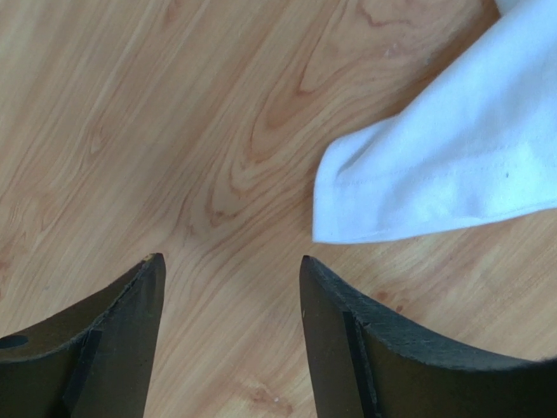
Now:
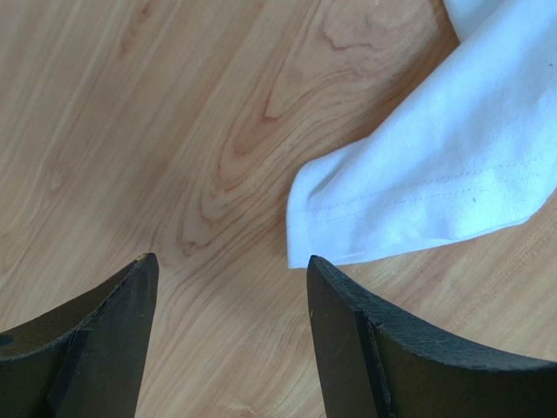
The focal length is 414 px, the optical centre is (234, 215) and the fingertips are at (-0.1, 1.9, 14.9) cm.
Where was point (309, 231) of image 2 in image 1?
[336, 206]
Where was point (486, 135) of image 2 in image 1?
[523, 108]
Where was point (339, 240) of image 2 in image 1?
[366, 216]
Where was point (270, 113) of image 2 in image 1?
[304, 87]
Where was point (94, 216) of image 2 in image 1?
[129, 180]
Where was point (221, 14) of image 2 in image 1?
out of view
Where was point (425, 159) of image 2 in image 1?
[458, 135]
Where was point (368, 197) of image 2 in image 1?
[397, 173]
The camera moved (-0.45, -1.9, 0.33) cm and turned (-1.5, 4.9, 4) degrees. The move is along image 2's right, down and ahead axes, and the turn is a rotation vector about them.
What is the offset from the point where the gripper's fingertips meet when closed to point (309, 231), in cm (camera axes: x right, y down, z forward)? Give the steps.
Same point in image 1: (336, 206)
Lens distortion: small
Corrected for the turn = (336, 206) rotated by (1.5, -4.9, -4) degrees = (298, 190)
Disparity in y = 190 - 231 = -41 px
Pixels from centre = 190 - 215 = -25 px
Depth = (focal length · move down - pixels from centre · move ahead) / disparity = (414 · (-1.9) - (-25) · 0.33) / (-41) = (-786.6 - (-8.25)) / (-41) = -778.35 / (-41) = 19.0 cm
Right of the camera = (x - centre x) · depth / focal length = (309 - 234) · 19.0 / 414 = 3.4 cm
Down from the camera = (y - centre y) · depth / focal length = (231 - 215) · 19.0 / 414 = 0.7 cm
Offset = (right, down, depth) - fingertips = (3.4, 0.7, 19.0) - (-0.1, 1.9, 14.9) = (3.5, -1.2, 4.1) cm
Between the fingers? no
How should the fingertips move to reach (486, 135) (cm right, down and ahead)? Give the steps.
Same point in image 1: (523, 108)
Lens distortion: small
Corrected for the turn = (523, 108) rotated by (1.5, -4.9, -4) degrees = (467, 84)
Disparity in y = 84 - 135 = -51 px
Pixels from centre = 84 - 215 = -131 px
Depth = (focal length · move down - pixels from centre · move ahead) / disparity = (414 · (-1.9) - (-131) · 0.33) / (-51) = (-786.6 - (-43.23)) / (-51) = -743.37 / (-51) = 14.6 cm
Right of the camera = (x - centre x) · depth / focal length = (486 - 234) · 14.6 / 414 = 8.9 cm
Down from the camera = (y - centre y) · depth / focal length = (135 - 215) · 14.6 / 414 = -2.8 cm
Offset = (right, down, depth) - fingertips = (8.9, -2.8, 14.6) - (-0.1, 1.9, 14.9) = (9.0, -4.7, -0.3) cm
Between the fingers? no
